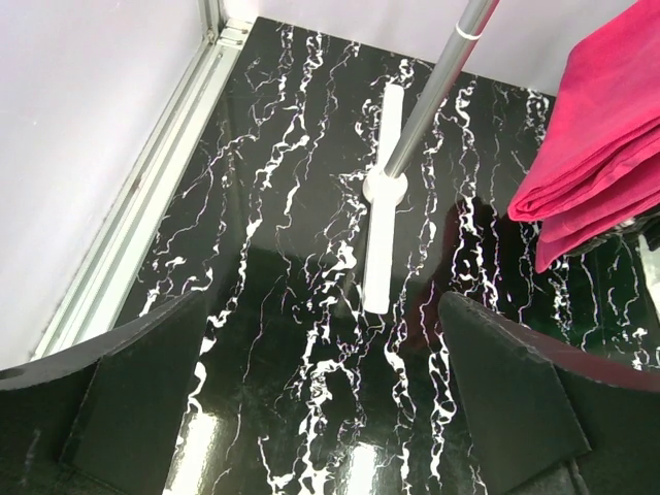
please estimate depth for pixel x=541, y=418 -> Roughly 81 millimetres from the viewpoint.
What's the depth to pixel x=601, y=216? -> Somewhere near 357 millimetres.
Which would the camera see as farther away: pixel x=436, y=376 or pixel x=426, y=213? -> The farther one is pixel x=426, y=213.
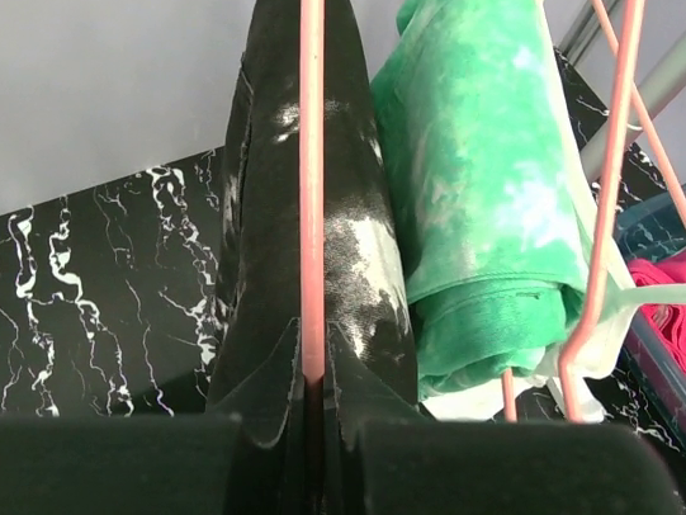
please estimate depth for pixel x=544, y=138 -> Roughly 214 millimetres from the viewpoint.
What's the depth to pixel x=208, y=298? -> Somewhere near 521 millimetres.
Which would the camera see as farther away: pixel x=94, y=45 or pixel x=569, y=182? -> The farther one is pixel x=94, y=45.
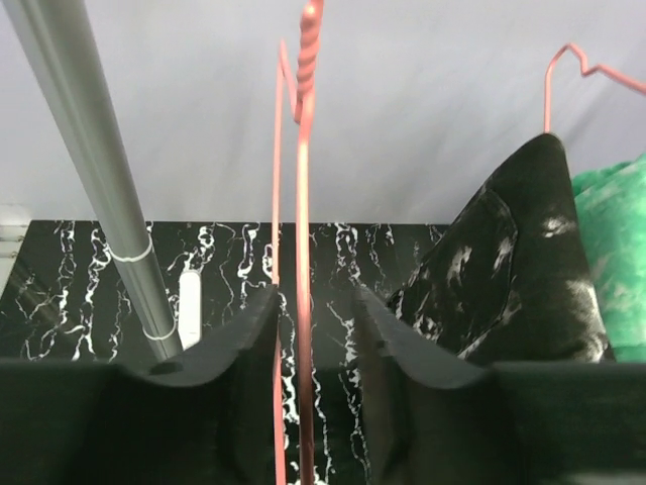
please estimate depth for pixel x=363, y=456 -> Roughly 496 millimetres from the viewpoint.
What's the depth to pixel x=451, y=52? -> Somewhere near 448 millimetres.
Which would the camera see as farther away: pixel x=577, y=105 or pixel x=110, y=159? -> The farther one is pixel x=577, y=105.
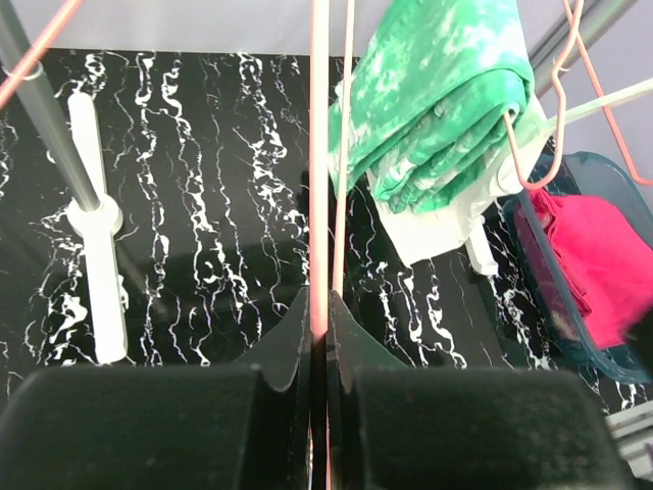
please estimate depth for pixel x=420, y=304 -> Roughly 586 millimetres from the viewpoint.
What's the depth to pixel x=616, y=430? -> Somewhere near 590 millimetres.
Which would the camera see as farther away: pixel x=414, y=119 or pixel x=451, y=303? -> The farther one is pixel x=451, y=303.
